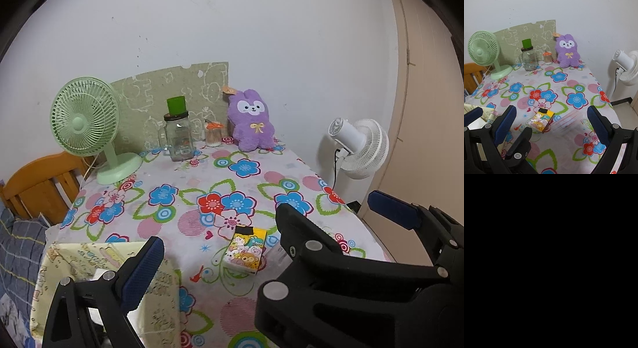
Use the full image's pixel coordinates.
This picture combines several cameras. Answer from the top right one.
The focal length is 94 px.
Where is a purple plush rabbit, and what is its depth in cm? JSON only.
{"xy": [568, 51], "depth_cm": 51.1}
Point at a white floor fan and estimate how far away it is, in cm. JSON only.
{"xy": [628, 67], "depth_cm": 49.4}
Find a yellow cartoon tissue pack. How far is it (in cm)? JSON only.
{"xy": [541, 121], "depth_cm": 25.0}
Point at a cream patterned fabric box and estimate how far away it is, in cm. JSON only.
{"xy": [487, 113], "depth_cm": 21.2}
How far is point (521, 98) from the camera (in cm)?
37.0
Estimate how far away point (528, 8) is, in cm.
45.7
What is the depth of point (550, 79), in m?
0.458
